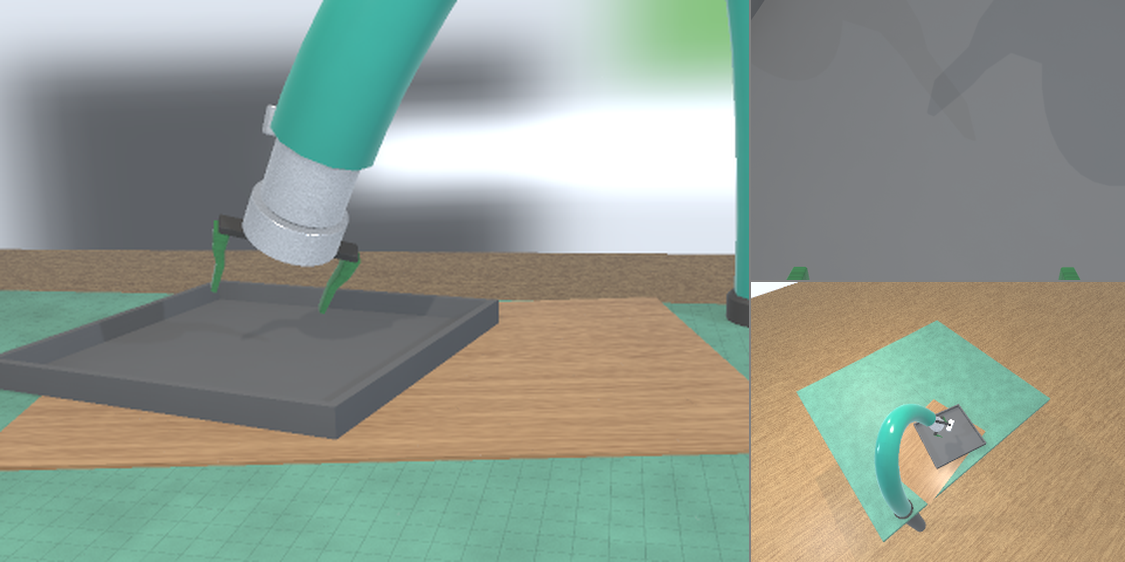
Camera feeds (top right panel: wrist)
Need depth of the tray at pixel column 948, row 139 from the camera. 0.167 m
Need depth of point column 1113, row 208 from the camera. 0.147 m
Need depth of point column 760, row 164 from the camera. 0.196 m
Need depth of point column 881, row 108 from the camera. 0.177 m
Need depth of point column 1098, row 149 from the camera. 0.149 m
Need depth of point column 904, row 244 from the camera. 0.173 m
